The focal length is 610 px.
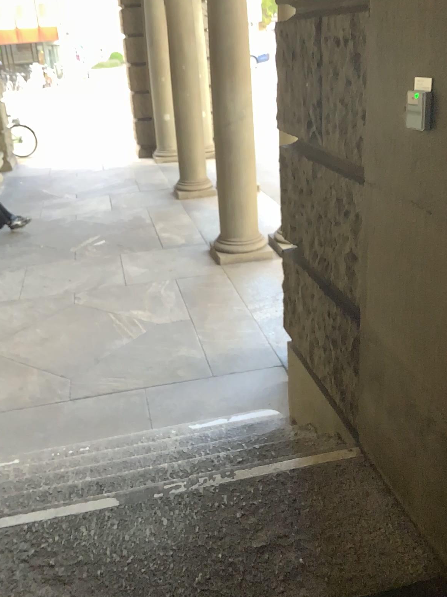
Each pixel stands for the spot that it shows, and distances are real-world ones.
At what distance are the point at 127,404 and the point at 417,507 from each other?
248 centimetres

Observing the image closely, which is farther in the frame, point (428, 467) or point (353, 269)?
point (353, 269)

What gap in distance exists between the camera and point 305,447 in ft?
8.01

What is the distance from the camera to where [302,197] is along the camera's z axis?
250cm

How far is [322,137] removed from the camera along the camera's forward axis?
227 centimetres

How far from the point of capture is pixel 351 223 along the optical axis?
2115 millimetres

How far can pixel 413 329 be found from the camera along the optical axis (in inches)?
66.0

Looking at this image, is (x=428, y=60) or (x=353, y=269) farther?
(x=353, y=269)

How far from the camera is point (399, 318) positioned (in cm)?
176

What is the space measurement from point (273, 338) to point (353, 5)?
3.08 metres

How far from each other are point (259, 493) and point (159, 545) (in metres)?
0.36

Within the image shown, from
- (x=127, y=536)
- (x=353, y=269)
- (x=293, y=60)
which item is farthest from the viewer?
(x=293, y=60)

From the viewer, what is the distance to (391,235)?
5.71ft

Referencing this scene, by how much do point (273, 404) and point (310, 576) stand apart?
214 cm

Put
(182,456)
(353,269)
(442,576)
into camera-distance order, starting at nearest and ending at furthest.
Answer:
(442,576)
(353,269)
(182,456)

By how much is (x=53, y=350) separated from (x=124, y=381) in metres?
0.84

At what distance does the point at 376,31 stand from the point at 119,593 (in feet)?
5.46

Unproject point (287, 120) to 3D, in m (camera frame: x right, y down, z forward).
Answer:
(0.26, -0.71, 2.43)

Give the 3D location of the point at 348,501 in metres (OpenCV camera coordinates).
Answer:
(0.39, 0.64, 1.95)

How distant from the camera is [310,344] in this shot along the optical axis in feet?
8.99

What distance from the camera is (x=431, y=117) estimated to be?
4.59 feet

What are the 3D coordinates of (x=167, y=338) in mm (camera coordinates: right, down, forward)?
(-439, 314, 4837)
